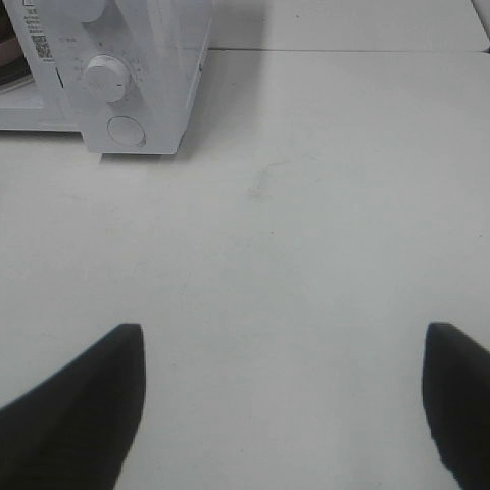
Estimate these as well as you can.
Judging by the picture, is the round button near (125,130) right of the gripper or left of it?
left
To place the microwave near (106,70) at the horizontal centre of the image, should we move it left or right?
right
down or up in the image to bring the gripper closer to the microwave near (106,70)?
up
